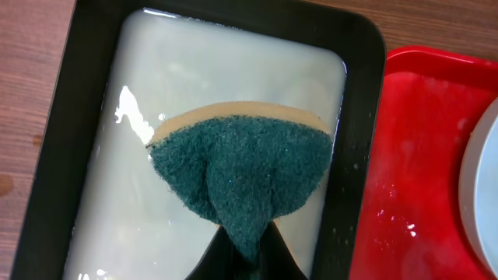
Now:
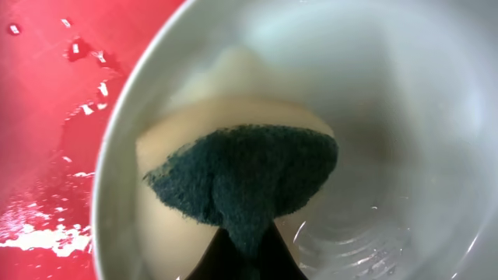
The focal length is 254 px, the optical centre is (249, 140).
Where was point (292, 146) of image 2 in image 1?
moved
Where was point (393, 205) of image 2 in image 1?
out of view
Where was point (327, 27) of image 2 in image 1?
out of view
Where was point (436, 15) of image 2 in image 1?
out of view
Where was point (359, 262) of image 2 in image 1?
out of view
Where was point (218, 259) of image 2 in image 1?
on the gripper
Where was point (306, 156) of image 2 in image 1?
moved
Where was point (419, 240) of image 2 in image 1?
out of view
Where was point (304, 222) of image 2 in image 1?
out of view
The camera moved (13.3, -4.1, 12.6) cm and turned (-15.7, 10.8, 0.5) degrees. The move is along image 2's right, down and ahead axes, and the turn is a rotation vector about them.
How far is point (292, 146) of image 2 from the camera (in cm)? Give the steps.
In image 1: it moved, so can't triangulate
Depth ≈ 7.8 cm
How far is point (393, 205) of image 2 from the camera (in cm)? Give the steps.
In image 1: out of view, so can't triangulate
Depth ≈ 11.3 cm
